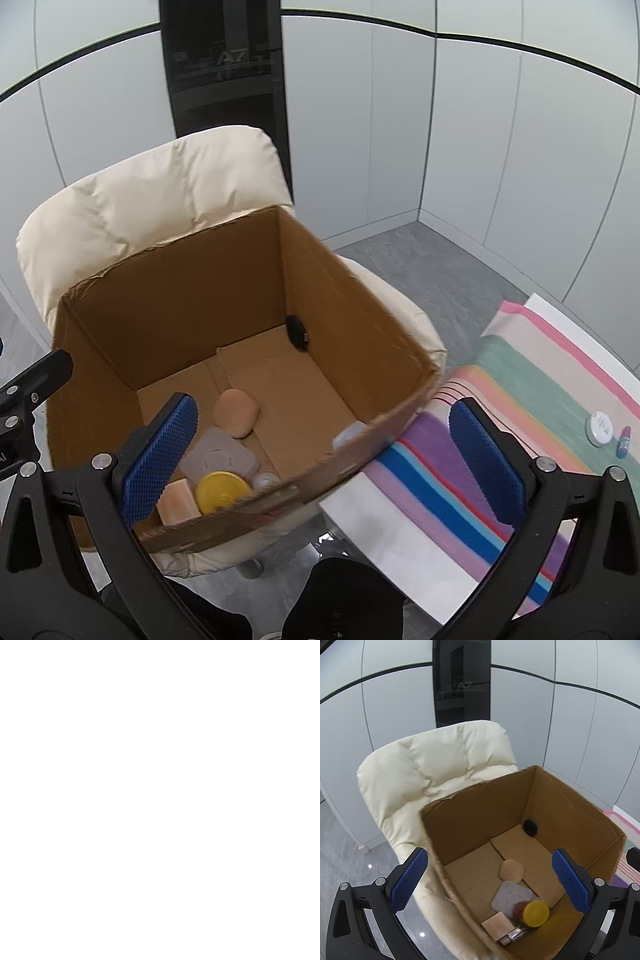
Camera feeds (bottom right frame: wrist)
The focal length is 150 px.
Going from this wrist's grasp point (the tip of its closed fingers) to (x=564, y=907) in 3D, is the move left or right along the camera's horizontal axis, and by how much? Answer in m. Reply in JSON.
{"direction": "right", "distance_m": 0.155}

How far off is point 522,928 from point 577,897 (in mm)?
282

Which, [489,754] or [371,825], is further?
[371,825]

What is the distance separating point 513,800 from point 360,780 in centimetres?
40.0

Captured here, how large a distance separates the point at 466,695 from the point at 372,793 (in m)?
0.768

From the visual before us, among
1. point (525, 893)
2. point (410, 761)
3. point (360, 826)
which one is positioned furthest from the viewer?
point (360, 826)

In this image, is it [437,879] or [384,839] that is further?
[384,839]

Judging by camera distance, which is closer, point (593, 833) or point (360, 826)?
point (593, 833)

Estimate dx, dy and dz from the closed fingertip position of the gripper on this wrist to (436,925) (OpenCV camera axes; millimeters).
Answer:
(-83, 163, 46)

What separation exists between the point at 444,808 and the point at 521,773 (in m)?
0.188

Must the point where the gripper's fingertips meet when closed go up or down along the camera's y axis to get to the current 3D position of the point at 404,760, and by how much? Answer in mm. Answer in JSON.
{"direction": "up", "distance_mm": 148}

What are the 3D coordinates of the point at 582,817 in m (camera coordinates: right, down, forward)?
(0.227, 0.037, 0.280)

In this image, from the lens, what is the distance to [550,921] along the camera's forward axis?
7.58 inches

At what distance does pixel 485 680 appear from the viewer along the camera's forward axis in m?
0.732

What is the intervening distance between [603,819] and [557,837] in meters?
0.154

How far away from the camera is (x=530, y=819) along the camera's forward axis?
0.440 metres

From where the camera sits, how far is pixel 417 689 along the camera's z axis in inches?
22.65

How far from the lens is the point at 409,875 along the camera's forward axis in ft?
0.250

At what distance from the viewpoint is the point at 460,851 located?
375 millimetres

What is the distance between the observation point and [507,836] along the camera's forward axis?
0.443 meters

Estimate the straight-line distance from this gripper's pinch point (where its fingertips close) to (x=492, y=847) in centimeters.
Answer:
30.7

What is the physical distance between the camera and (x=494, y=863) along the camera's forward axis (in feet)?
1.245

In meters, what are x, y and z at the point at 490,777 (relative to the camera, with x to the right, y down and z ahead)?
(0.035, -0.078, 0.505)

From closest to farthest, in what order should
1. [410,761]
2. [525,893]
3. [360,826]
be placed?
1. [525,893]
2. [410,761]
3. [360,826]

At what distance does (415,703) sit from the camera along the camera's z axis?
2.034 ft

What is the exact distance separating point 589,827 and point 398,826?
1.469 feet

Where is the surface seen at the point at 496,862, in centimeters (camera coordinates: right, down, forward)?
(4.2, 16.9, 38.1)
